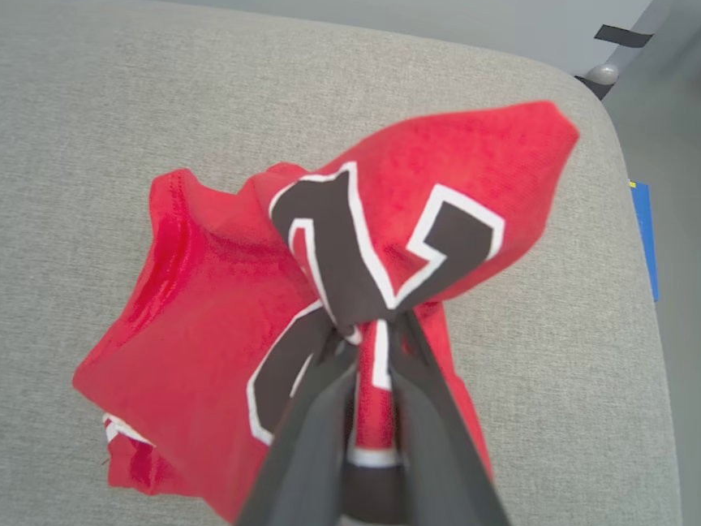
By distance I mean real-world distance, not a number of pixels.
The distance of the spot at pixel (659, 166) from the spot at pixel (141, 490) is about 130 centimeters.
The distance of the spot at pixel (147, 182) from the spot at pixel (280, 102) is about 11 centimeters.
The distance of the spot at pixel (573, 230) from the spot at pixel (686, 181) is about 105 centimeters.
The depth at the spot at pixel (536, 389) is 24 centimeters.
For the spot at pixel (141, 490) versus the spot at pixel (573, 230), closer to the camera is the spot at pixel (141, 490).
In camera coordinates, the spot at pixel (280, 102) has a depth of 30 centimeters.
Of the pair the spot at pixel (147, 182) and the spot at pixel (659, 166), the one farther out is the spot at pixel (659, 166).
Relative to the camera, the spot at pixel (686, 181) sits at a depth of 102 centimeters.
